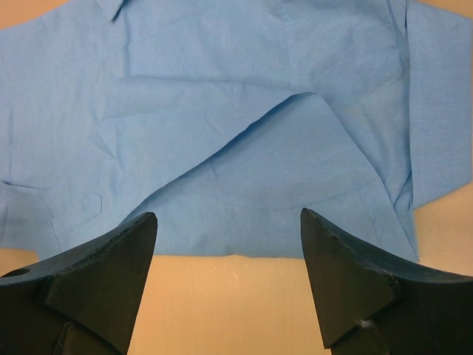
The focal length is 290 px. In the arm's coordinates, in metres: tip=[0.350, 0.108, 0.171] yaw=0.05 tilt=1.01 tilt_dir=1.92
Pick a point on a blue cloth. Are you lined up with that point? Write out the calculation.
Blue cloth: pixel (219, 116)
Going straight down, the gripper lands at: (295, 208)
Error right in the image: about -0.077 m
Error up in the image: about 0.096 m
Image right, in the arm's axes = (cos(yaw), sin(yaw)) = (cos(0.05), sin(0.05)) = (0.999, 0.050)
Image up, in the arm's axes = (-sin(yaw), cos(yaw)) = (-0.050, 0.999)
Move = error right * image right + error up * image up = -0.077 * (0.999, 0.050) + 0.096 * (-0.050, 0.999) = (-0.082, 0.092) m
New position = tip + move = (0.350, 0.108) + (-0.082, 0.092) = (0.268, 0.200) m
Distance to move = sqrt((-0.082)^2 + 0.092^2) = 0.123 m
Lined up (within 0.02 m)? 0.123 >= 0.02, so no
